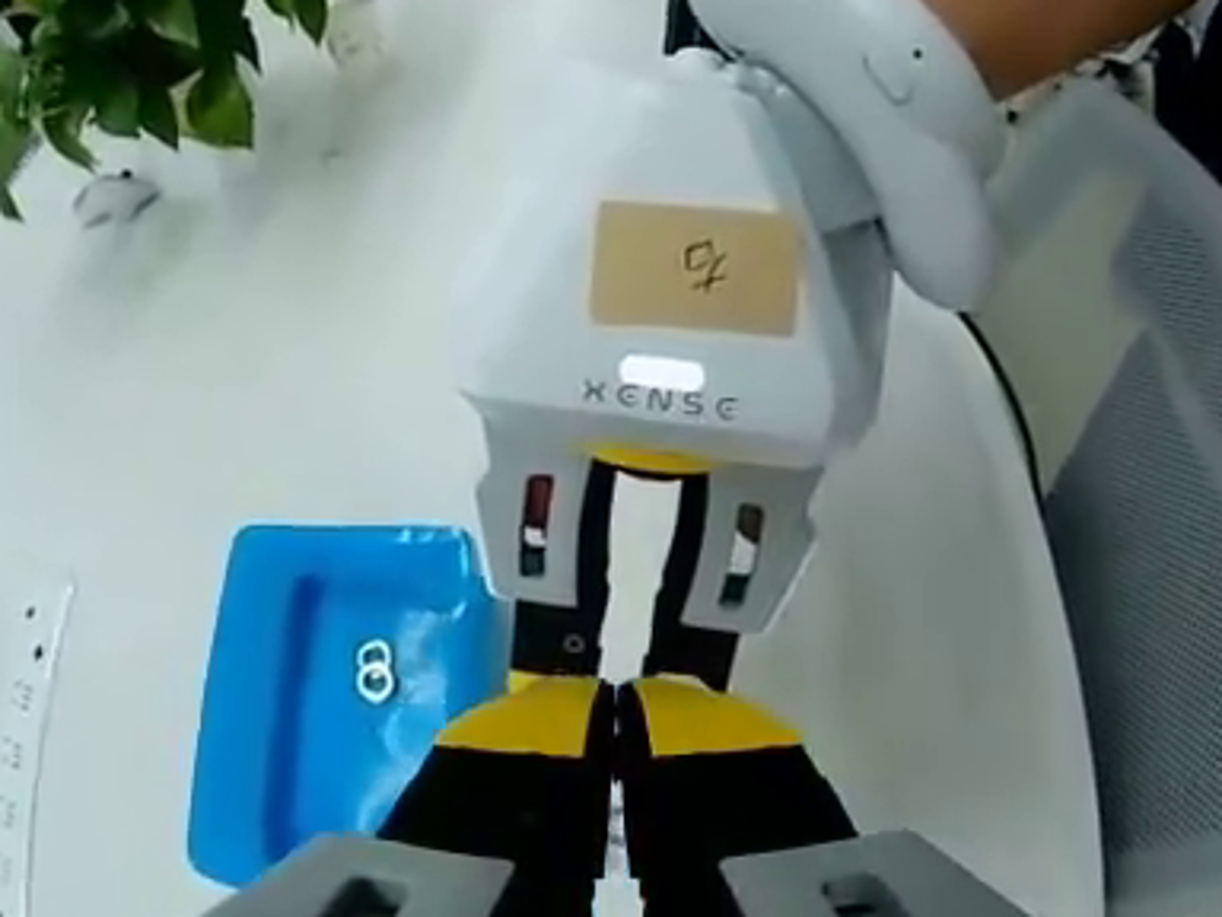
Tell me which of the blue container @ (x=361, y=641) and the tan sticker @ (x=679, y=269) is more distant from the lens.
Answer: The more distant is the blue container.
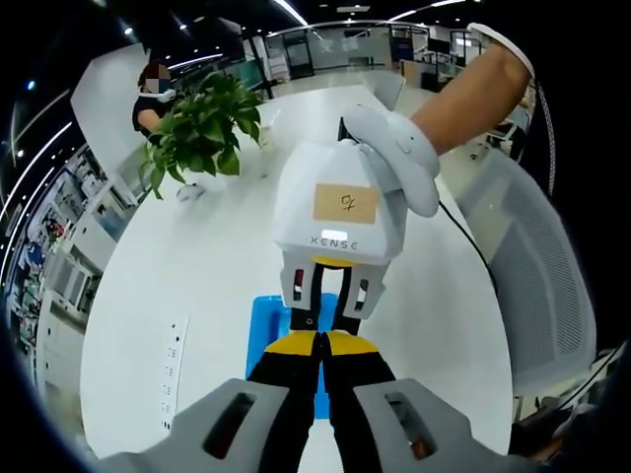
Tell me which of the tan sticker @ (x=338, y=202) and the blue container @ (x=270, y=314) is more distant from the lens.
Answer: The more distant is the blue container.
